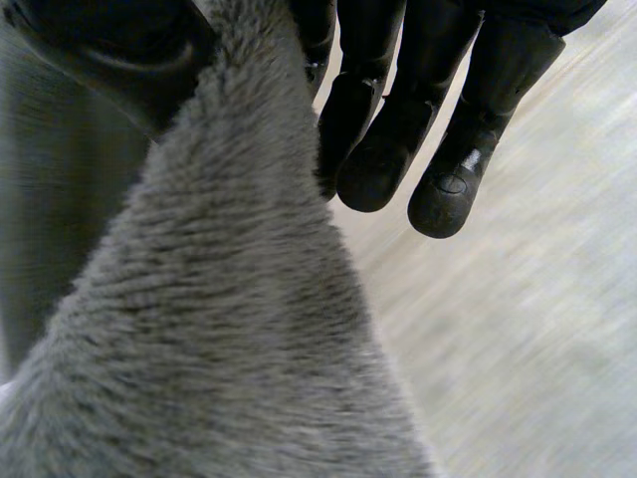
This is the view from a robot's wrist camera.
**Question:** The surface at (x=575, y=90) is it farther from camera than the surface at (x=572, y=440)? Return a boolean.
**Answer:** True

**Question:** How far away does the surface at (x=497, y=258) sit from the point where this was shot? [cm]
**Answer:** Around 56.3 cm

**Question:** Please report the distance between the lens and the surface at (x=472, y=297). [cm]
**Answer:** Around 54.9 cm

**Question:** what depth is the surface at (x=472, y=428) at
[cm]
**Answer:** Around 48.8 cm

